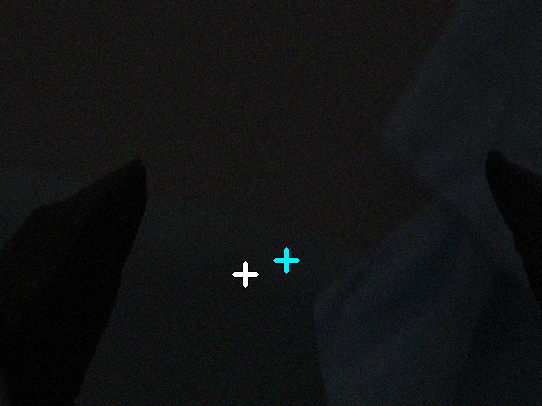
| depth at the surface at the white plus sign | 65.5 cm |
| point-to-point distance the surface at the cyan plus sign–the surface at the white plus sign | 6.6 cm |
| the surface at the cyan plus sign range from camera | 65.8 cm |
